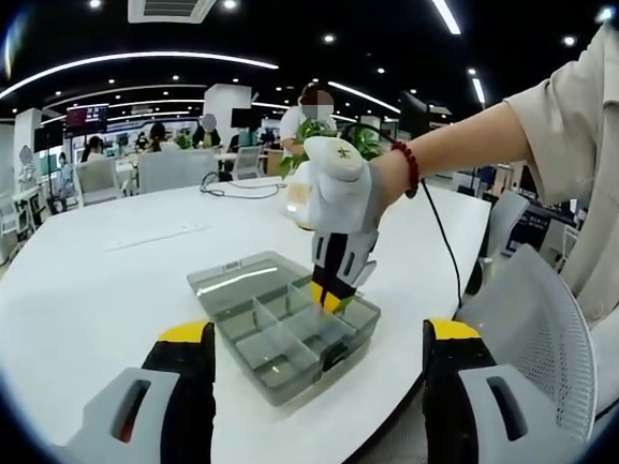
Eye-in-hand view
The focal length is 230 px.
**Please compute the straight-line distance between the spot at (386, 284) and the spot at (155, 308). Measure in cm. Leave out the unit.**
38.5

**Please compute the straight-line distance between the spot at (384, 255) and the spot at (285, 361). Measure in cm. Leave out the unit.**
33.6

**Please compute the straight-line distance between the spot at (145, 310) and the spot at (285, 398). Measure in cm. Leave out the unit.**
24.3

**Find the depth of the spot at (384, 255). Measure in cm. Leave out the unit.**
48.3

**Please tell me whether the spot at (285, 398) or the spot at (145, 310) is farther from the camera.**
spot at (145, 310)

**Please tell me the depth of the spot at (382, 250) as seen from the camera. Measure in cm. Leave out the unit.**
50.8

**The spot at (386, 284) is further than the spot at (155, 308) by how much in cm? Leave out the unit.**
11.1

